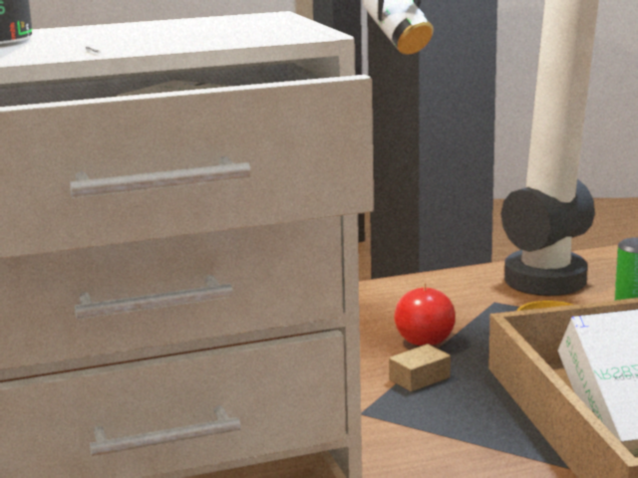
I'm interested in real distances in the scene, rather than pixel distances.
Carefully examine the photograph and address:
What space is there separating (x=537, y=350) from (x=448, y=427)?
20.1cm

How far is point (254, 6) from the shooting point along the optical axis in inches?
169.04

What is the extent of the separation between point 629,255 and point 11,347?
2.808ft

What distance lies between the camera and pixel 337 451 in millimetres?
1038

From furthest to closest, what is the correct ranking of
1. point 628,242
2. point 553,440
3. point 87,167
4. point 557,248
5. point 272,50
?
1. point 557,248
2. point 628,242
3. point 553,440
4. point 272,50
5. point 87,167

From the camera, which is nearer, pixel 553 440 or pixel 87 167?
pixel 87 167

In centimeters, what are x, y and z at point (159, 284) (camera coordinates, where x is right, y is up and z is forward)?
(-12.7, -3.6, 88.6)

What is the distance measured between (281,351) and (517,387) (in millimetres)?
467

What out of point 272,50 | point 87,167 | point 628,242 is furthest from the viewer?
point 628,242

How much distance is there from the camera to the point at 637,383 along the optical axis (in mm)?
1163

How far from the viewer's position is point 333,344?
0.95 meters

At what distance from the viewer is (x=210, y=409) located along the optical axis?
3.064 ft

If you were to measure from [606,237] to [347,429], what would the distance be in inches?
124.53

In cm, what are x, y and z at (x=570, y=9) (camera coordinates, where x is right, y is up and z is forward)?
(34.1, 31.2, 150.6)

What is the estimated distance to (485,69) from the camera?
2.56 m

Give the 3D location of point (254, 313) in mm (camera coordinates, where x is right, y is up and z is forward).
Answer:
(-53, -61, 920)

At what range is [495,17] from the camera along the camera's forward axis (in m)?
2.52

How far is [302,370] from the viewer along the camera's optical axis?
95.0 cm

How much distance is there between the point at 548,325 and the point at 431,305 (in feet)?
0.50

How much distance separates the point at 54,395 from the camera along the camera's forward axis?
887mm

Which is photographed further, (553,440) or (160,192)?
(553,440)

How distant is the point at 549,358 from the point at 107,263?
72.3 cm

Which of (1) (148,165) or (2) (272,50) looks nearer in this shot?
(1) (148,165)
